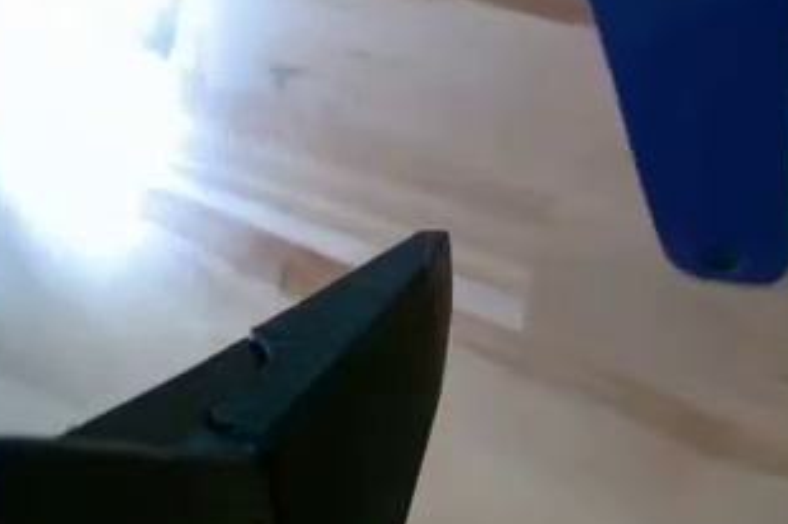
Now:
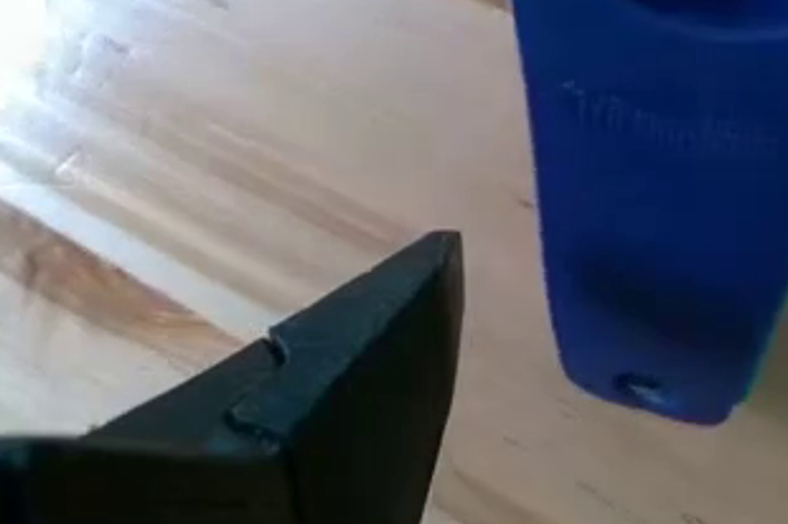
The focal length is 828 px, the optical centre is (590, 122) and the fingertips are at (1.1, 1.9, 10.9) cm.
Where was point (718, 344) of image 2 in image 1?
[758, 216]
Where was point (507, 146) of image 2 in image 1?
[604, 118]
